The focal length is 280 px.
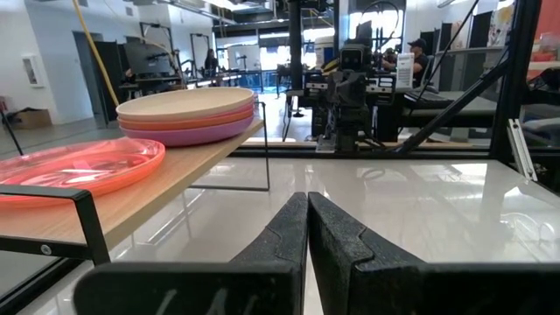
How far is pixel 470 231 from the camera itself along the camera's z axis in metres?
0.41

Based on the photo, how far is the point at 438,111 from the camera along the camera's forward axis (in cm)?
101.2

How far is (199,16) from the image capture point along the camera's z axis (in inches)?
192.04

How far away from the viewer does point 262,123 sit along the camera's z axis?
53.7 centimetres

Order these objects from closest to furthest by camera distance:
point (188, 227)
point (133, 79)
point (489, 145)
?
point (188, 227) → point (489, 145) → point (133, 79)

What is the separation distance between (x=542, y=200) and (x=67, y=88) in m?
6.82

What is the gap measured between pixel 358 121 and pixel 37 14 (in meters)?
6.64

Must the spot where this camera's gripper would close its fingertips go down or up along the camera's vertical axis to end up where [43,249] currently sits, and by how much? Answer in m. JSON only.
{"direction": "down", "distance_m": 0.041}

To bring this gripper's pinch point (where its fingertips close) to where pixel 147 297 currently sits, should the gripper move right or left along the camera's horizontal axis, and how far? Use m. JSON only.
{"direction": "left", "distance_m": 0.027}

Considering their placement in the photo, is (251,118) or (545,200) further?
(545,200)

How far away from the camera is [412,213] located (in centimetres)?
47.4

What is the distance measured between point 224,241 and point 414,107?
0.89m

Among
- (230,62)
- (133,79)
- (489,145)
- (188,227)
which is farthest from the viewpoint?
(230,62)

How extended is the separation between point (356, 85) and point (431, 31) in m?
4.90

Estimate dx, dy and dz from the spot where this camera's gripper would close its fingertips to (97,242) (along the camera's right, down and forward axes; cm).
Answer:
(-12.7, 3.3, 6.8)

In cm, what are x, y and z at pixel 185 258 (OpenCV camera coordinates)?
(-13.5, 13.8, 39.6)

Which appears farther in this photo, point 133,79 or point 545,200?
point 133,79

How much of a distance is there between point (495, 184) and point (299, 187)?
394 mm

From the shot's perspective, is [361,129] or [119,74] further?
[119,74]

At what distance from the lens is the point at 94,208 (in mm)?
173

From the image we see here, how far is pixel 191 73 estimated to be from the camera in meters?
4.87

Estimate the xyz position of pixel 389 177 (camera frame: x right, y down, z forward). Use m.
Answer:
(0.239, 0.037, 0.627)

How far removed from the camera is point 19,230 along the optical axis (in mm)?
197

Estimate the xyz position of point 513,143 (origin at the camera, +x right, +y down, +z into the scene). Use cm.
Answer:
(52.4, -3.8, 63.5)

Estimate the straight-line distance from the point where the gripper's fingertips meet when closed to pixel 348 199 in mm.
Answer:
446

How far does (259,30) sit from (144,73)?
1926 millimetres

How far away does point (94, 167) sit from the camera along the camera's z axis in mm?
302
